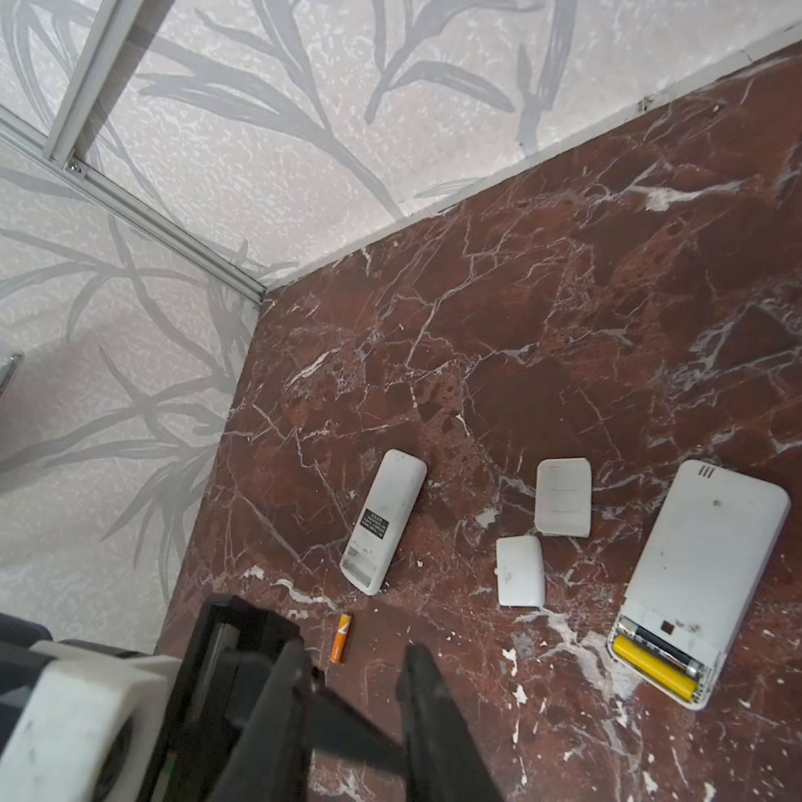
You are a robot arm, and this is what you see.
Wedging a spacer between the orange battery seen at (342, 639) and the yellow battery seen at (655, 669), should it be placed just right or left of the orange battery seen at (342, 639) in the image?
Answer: Right
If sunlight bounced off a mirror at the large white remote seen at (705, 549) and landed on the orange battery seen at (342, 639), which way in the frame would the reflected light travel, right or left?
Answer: Left
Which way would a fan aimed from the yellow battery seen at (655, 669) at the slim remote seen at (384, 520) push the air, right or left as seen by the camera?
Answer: Left
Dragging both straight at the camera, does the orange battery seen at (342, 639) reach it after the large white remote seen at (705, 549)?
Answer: Yes
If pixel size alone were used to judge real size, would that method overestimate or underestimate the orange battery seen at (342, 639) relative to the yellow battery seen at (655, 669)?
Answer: Underestimate
